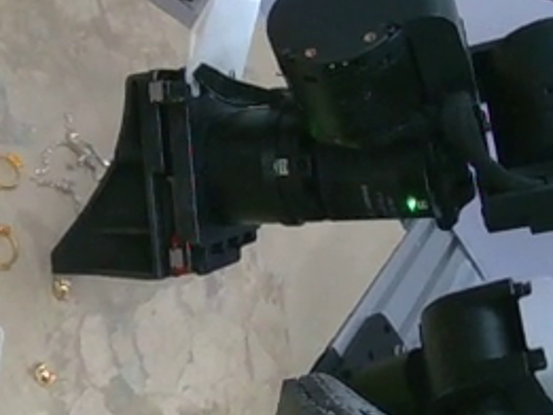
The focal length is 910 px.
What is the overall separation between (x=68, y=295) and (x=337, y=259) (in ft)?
0.940

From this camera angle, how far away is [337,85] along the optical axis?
35.4 centimetres

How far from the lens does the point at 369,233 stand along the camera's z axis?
2.616ft

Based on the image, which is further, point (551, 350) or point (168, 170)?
point (551, 350)

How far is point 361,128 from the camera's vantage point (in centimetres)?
37.3

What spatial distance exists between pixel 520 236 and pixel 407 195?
49.7 centimetres

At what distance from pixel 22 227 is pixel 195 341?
0.137m

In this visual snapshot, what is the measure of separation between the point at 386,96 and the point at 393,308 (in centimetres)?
42.4

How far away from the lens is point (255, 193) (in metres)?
0.425

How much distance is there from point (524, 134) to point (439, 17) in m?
0.065

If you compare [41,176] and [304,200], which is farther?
[41,176]

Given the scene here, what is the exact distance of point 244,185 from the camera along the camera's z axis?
16.72 inches

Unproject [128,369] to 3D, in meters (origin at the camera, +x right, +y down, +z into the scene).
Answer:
(-0.087, 0.094, 0.520)

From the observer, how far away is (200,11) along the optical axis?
43.7cm

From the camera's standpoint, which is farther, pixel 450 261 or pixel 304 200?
pixel 450 261

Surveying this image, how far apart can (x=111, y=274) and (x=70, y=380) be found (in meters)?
0.067

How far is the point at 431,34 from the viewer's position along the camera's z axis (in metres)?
0.349

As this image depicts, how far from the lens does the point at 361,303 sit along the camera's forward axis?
2.422 ft

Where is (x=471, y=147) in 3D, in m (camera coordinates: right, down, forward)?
(0.074, -0.023, 0.373)

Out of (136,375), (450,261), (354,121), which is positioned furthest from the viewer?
(450,261)

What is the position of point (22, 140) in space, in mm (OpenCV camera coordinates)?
(-152, -40, 531)

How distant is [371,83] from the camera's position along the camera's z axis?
1.166 feet

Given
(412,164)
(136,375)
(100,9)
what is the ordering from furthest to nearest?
(100,9), (136,375), (412,164)
